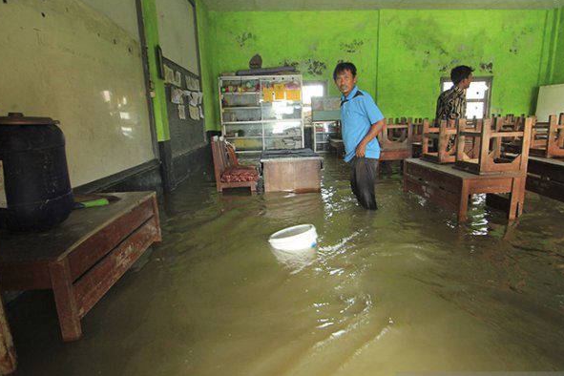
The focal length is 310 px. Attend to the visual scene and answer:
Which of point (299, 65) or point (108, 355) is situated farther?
point (299, 65)

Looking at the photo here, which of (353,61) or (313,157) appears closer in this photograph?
(313,157)

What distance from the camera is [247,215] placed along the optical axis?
3.71 metres

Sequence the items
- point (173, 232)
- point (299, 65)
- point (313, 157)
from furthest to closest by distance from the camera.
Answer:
point (299, 65), point (313, 157), point (173, 232)

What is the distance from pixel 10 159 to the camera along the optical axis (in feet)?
5.31

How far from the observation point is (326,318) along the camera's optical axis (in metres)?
1.76

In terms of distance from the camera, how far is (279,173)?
4.68 m

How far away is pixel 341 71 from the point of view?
10.7ft

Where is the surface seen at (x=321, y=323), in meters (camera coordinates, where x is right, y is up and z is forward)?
(0.22, -0.74, 1.72)

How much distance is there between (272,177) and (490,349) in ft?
11.7

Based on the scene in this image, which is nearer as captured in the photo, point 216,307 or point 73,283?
point 73,283

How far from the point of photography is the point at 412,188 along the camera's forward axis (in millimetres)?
4281

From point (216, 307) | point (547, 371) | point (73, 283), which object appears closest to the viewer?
point (547, 371)

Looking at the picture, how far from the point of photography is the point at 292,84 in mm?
8865

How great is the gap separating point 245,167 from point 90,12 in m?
2.75

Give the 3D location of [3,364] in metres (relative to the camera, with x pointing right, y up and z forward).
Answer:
(-1.25, -0.79, 1.44)

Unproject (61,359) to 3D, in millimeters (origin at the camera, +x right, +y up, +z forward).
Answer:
(-1066, -828, 1548)

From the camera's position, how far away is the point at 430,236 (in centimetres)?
285

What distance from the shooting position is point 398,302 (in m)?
1.88

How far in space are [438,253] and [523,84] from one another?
1008 centimetres

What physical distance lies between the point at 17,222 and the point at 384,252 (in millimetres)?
2436

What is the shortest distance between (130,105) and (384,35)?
7860 mm

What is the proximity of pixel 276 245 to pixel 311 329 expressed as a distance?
104 centimetres
